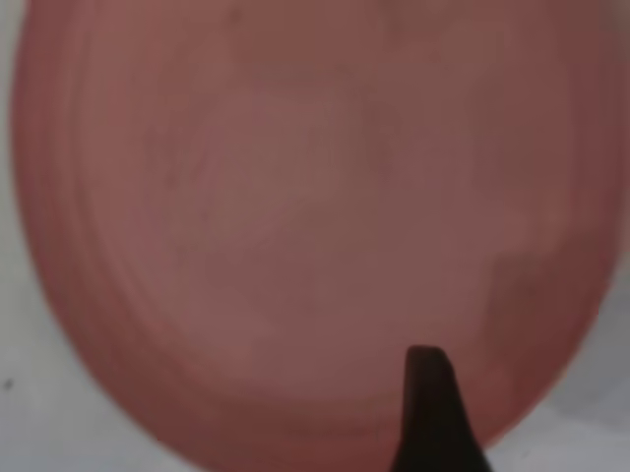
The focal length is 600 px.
Depth of the surface at <18, 328> from the viewer? Use mm. Reply in plain English. Answer: Measured from the camera, the surface at <18, 328> is 294 millimetres away.
Depth of the pink plate at <295, 215> from the viewer? Use mm. Reply in plain English. Answer: Measured from the camera, the pink plate at <295, 215> is 201 millimetres away.
Depth of the surface at <107, 431> from the viewer? Use mm. Reply in plain English. Answer: Measured from the camera, the surface at <107, 431> is 276 millimetres away.
Depth of the surface at <219, 312> from the viewer? Use mm. Reply in plain English. Answer: Measured from the camera, the surface at <219, 312> is 225 millimetres away.
Depth of the surface at <453, 226> from the viewer? Use mm. Reply in plain English. Answer: Measured from the camera, the surface at <453, 226> is 176 millimetres away.
Depth of the surface at <174, 203> from the viewer? Use mm. Reply in plain English. Answer: Measured from the camera, the surface at <174, 203> is 224 millimetres away.
